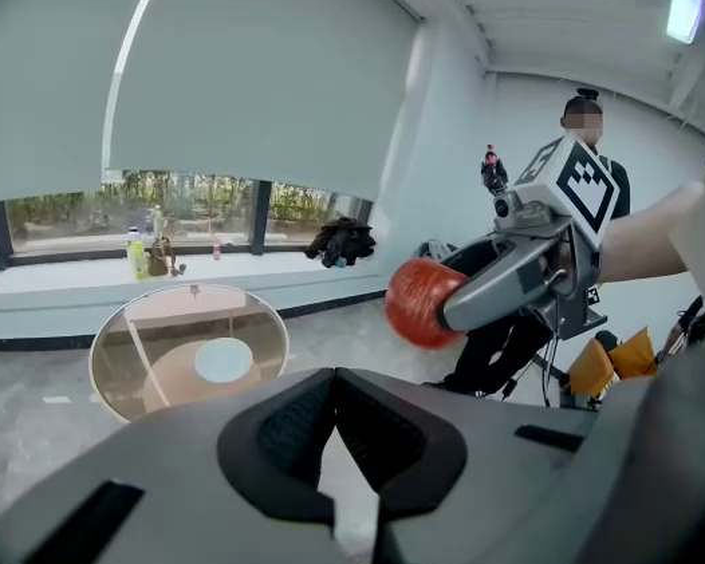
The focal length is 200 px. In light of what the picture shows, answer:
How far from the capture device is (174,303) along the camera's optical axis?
0.656m

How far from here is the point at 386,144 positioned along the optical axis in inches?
60.74

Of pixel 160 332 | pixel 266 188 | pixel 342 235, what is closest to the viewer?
pixel 160 332

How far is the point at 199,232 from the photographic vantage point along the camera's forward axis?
114.2 cm

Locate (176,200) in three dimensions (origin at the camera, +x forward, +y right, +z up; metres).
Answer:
(0.949, -1.102, 0.510)

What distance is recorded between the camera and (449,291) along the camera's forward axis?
0.433 feet

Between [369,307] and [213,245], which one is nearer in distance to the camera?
[213,245]

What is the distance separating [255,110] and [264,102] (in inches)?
3.01

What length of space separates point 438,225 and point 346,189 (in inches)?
52.35

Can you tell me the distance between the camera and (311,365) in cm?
117.1

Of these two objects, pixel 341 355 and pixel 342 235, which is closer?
pixel 341 355

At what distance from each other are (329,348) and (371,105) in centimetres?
186.7

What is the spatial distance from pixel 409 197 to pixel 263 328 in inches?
62.87

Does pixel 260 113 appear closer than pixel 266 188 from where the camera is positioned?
Yes

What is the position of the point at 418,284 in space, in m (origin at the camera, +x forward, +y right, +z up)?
(0.141, 0.047, -0.002)

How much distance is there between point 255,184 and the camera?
1.147 meters

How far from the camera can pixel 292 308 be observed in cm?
145.9

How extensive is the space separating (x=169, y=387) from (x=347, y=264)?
1.381 metres

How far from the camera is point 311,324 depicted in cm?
150.8

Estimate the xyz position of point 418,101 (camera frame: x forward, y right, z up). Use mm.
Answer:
(1309, 586, 1505)

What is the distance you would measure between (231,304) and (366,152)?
1.488m

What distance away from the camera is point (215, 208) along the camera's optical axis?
3.740 feet

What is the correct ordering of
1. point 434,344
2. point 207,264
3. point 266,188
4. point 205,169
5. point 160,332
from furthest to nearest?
point 266,188 > point 207,264 > point 205,169 > point 160,332 > point 434,344
